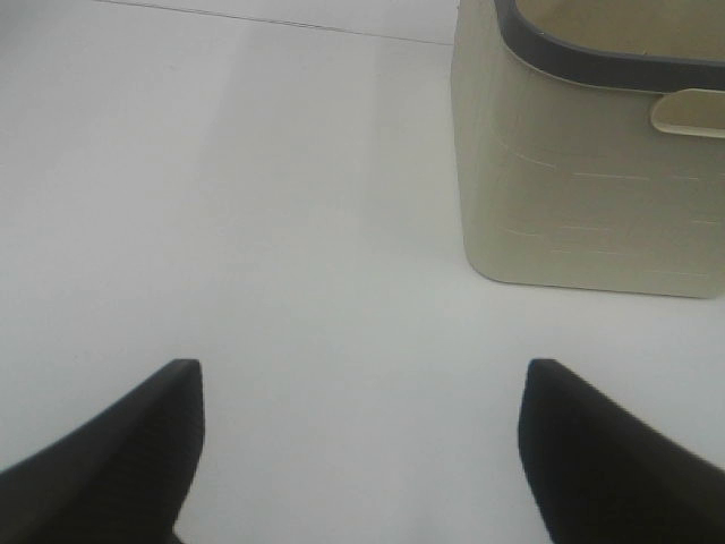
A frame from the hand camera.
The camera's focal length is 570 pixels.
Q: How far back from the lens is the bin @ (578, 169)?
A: 0.350 m.
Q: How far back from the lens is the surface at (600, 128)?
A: 0.323 m.
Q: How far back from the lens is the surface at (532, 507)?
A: 0.346 m.
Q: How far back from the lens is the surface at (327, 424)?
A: 0.371 m.
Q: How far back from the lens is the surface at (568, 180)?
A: 0.359 m.
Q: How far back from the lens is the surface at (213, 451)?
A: 0.355 m.
